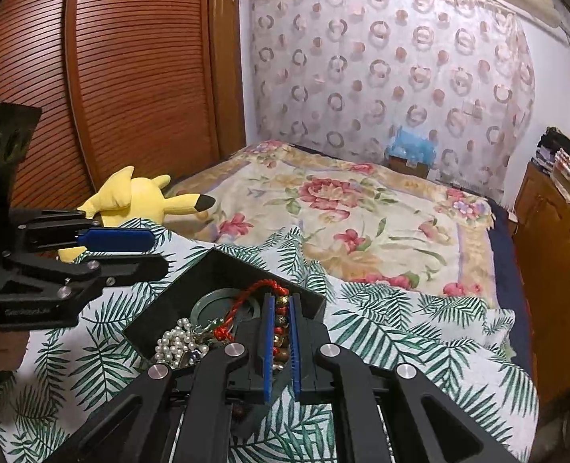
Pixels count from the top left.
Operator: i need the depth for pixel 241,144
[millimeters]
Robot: Around 2244 mm.
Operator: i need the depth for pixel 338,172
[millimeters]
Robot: Around 1180 mm.
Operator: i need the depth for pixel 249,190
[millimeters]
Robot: Around 1033 mm.
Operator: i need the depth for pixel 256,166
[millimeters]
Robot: Around 1190 mm.
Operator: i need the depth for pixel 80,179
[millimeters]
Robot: Around 686 mm.
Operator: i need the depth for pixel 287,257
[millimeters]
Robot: Around 586 mm.
